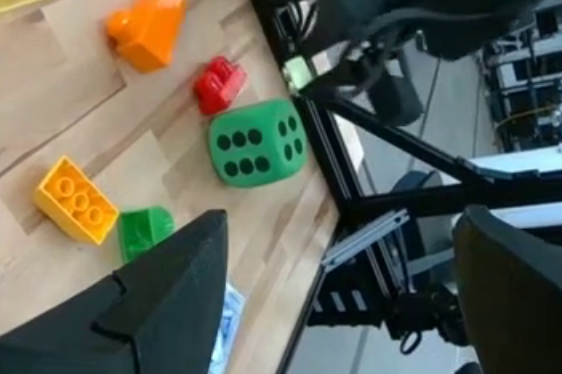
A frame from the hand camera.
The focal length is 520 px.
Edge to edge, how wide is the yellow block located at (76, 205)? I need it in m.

0.036 meters

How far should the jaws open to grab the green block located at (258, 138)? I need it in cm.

9.9 centimeters

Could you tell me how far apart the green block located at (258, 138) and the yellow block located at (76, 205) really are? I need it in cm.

20.2 centimeters

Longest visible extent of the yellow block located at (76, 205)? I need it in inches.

2.4 inches

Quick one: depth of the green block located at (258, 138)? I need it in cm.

52.3 centimeters

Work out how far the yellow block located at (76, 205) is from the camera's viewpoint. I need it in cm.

36.8 centimeters

